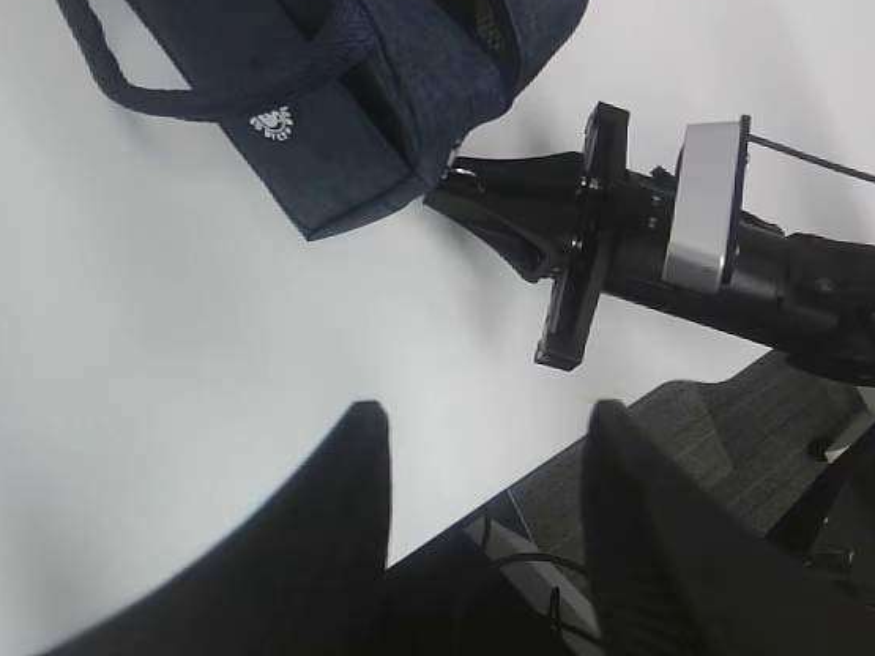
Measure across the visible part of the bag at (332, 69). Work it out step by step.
Actual size ≈ 18.4 cm
Opposite edges: (92, 69), (539, 69)
Apparent size = 539 − 92 = 447 px
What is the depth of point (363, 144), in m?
0.326
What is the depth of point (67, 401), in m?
0.378
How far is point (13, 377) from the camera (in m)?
0.368
